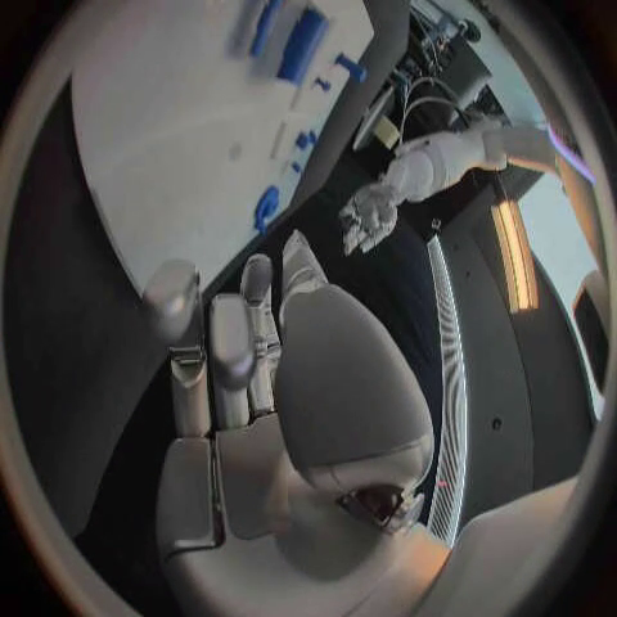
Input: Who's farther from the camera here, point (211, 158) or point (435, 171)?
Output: Point (435, 171).
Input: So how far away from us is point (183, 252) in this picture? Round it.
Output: 7 inches.
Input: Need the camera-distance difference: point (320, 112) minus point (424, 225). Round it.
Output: -83 inches.
